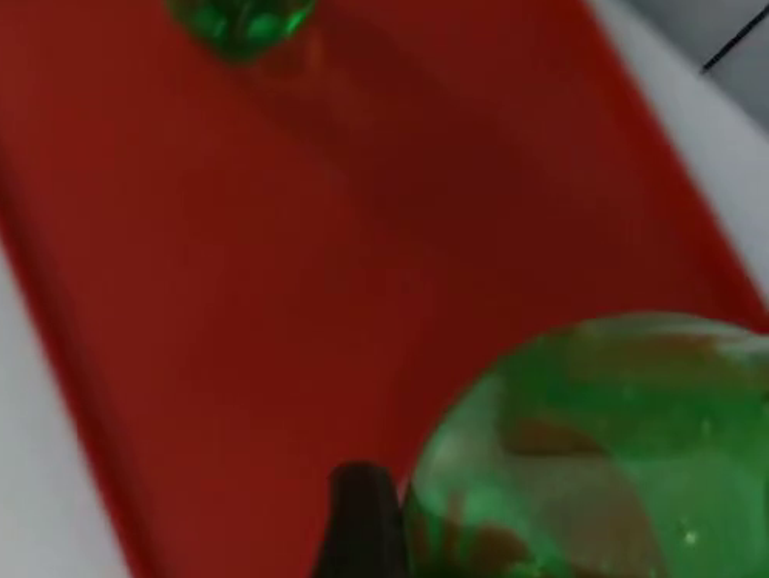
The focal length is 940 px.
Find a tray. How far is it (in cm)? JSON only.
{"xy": [272, 258], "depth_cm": 36.1}
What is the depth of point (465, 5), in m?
0.40
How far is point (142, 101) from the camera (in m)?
0.37
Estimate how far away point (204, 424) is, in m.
0.34
